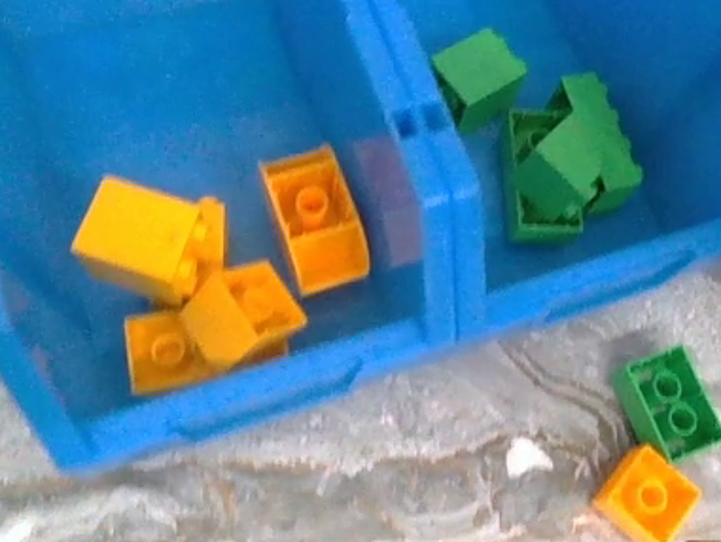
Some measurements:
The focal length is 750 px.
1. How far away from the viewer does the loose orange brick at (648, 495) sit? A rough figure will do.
31 cm
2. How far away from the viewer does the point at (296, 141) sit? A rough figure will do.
37 cm
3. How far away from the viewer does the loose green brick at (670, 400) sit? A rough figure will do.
32 cm
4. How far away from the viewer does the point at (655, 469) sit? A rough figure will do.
31 cm
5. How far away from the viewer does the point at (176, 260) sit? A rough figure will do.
28 cm
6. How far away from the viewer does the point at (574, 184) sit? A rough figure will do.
32 cm
